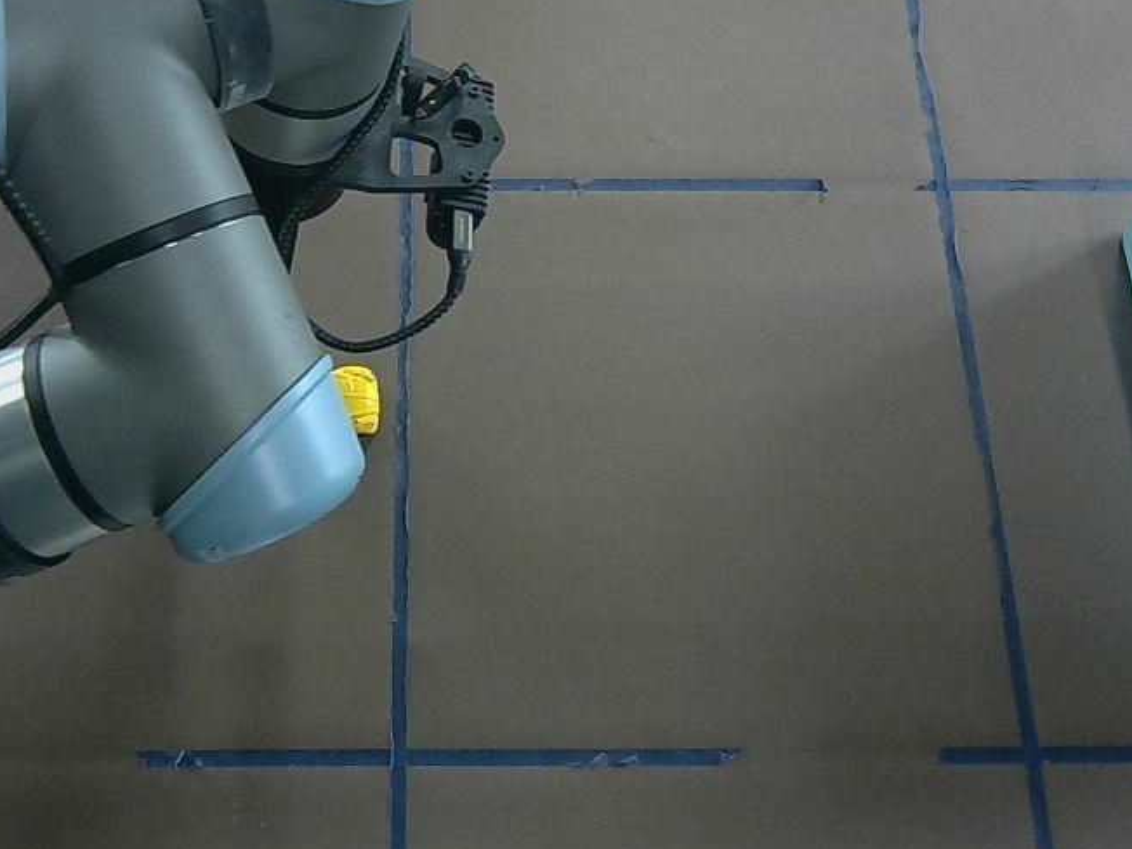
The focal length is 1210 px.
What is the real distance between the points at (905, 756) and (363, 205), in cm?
51.5
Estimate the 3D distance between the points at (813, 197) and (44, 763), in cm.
65.5
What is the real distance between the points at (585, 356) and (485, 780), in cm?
28.9
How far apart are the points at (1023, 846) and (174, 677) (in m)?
0.533
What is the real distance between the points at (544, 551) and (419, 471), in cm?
9.9
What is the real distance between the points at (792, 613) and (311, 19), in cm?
54.4
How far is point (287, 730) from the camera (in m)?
0.762
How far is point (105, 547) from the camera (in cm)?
79.9
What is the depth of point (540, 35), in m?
0.942
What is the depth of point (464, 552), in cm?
79.9
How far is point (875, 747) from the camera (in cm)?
76.2
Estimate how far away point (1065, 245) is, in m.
0.889
